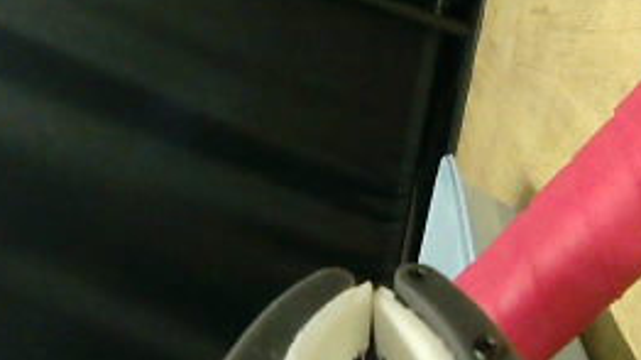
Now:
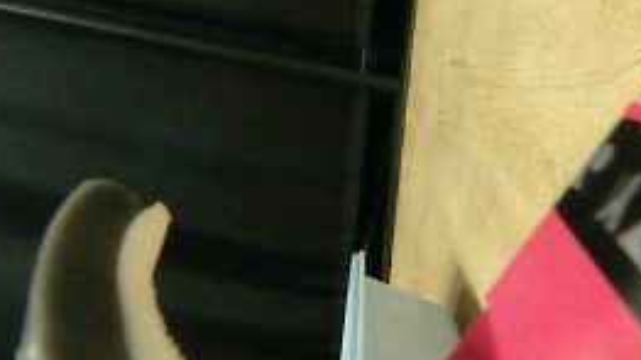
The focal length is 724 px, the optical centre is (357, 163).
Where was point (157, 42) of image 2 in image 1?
out of view
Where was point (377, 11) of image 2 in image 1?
out of view
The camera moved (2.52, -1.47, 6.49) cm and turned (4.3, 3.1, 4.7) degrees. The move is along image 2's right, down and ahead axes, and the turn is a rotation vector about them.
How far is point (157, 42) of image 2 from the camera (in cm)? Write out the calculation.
Match in image 1: out of view, so can't triangulate
Depth ≈ 63.7 cm
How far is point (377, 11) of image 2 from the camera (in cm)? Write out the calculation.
Match in image 1: out of view, so can't triangulate
Depth ≈ 62.3 cm
